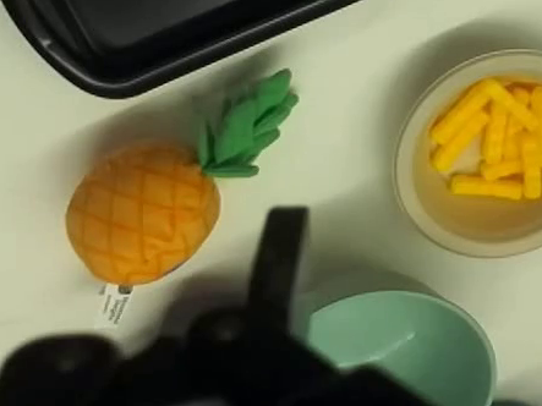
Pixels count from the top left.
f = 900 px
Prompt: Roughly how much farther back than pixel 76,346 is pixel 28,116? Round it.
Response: 49 centimeters.

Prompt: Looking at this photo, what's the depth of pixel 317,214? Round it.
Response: 66 centimeters.

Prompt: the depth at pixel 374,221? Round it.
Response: 67 centimeters.

